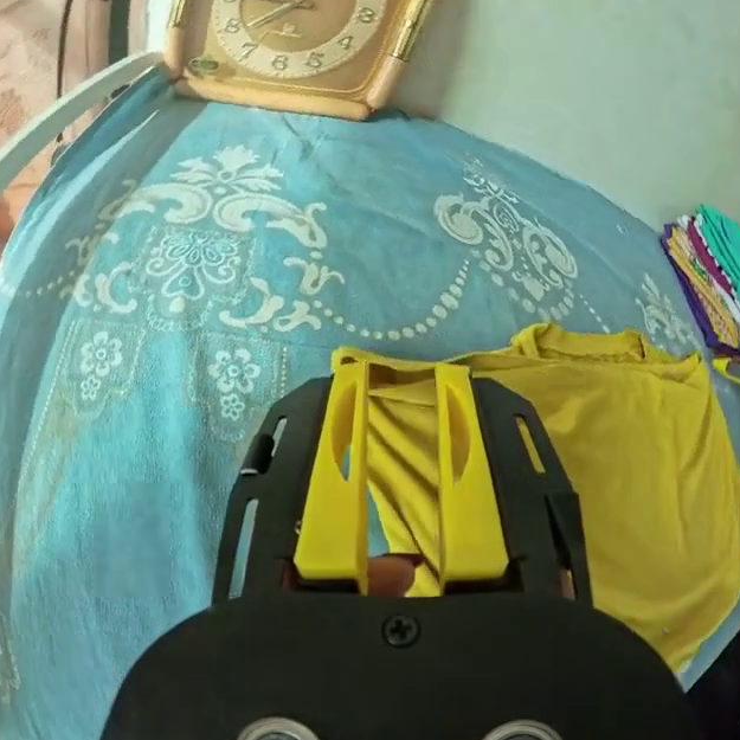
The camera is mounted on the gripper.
**Compare the surface at (317, 570) with the surface at (663, 201): which one is closer to the camera? Answer in a sentence.**
It looks like the surface at (317, 570) is nearer.

**need distance the surface at (178, 559) to the surface at (663, 201)
(Unit: cm) No need to be exact. Tell me briefly.**
Somewhere around 129 centimeters.

**Which one is deeper in the image, the surface at (571, 264) or the surface at (430, 297)? Answer in a sentence.**
My answer is the surface at (571, 264).

